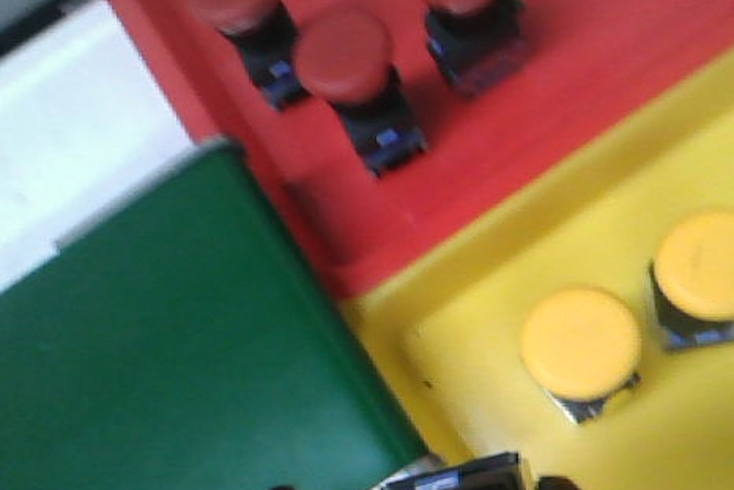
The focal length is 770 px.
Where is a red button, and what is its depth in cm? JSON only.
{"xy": [344, 49], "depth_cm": 29.1}
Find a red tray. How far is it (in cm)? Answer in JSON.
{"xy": [616, 35], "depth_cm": 35.1}
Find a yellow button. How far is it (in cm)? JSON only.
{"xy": [719, 259], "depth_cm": 24.6}
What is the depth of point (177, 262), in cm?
29.1
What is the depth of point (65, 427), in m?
0.284
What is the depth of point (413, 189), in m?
0.350
